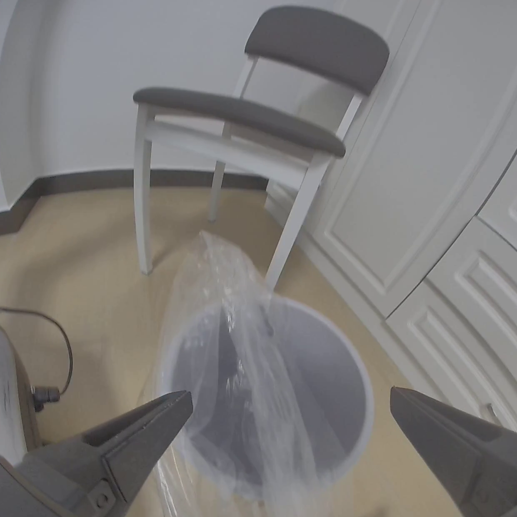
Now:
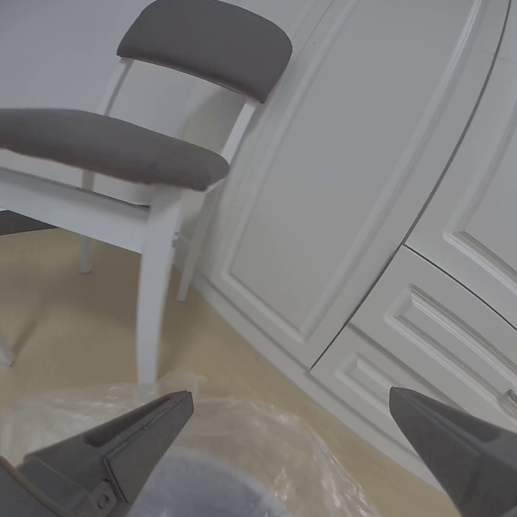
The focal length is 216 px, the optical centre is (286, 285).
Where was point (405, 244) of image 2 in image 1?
[478, 216]
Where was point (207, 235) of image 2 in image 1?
[315, 200]
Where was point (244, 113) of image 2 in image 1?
[353, 103]
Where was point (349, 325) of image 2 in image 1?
[426, 280]
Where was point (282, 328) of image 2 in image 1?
[369, 280]
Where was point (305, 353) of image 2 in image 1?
[384, 303]
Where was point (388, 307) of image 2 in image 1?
[459, 267]
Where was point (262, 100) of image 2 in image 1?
[367, 94]
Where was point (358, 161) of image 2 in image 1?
[443, 147]
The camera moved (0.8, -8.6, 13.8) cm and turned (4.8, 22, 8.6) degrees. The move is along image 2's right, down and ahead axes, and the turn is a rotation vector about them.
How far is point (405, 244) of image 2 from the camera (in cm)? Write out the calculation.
Same point in image 1: (478, 216)
Lens distortion: too large to triangulate
Depth ≈ 35.0 cm
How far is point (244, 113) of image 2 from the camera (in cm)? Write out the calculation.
Same point in image 1: (353, 103)
Lens distortion: too large to triangulate
Depth ≈ 40.0 cm
